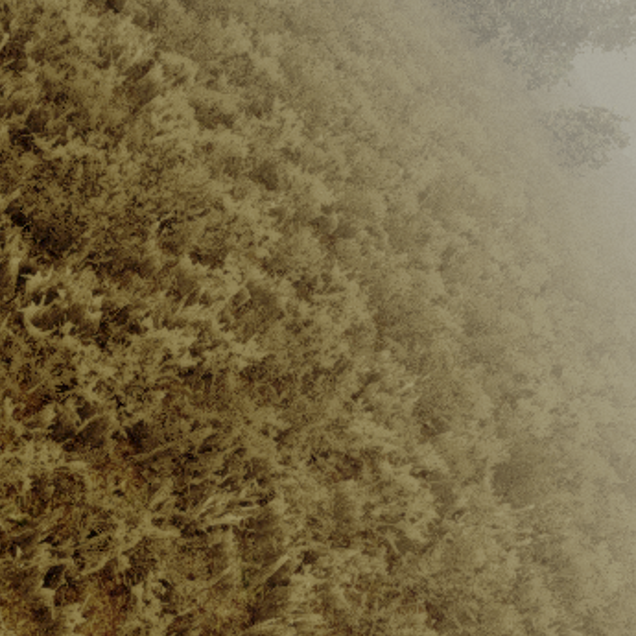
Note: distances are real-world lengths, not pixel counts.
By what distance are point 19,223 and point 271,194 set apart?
271 cm

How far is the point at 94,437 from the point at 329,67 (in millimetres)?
7224

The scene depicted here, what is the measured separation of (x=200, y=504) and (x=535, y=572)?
3586 mm

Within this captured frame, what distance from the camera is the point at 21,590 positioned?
310 cm

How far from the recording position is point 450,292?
27.8 feet

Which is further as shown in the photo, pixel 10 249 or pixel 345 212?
pixel 345 212

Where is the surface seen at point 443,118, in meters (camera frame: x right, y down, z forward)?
(2.49, -3.98, 11.62)

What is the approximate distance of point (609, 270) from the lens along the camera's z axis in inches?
655

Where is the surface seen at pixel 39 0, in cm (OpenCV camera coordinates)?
(-221, -253, 460)

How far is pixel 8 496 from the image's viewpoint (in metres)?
3.26

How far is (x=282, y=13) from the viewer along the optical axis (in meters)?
9.18

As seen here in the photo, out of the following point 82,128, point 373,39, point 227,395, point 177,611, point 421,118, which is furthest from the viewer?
point 373,39

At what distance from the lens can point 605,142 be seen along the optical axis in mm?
19101

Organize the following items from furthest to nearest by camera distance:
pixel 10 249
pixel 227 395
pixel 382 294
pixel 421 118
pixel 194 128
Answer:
pixel 421 118
pixel 382 294
pixel 194 128
pixel 227 395
pixel 10 249

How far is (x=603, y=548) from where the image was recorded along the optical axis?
7453mm

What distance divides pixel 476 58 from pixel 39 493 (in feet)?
56.6

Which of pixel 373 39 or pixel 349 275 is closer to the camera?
pixel 349 275

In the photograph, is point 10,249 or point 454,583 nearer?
point 10,249

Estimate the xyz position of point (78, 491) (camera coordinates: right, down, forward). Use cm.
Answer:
(-132, 94, 327)

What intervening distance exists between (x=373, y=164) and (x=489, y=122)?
8.23 meters

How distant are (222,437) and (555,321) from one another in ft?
29.4

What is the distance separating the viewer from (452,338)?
7.37 meters

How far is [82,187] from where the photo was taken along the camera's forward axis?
4174 mm
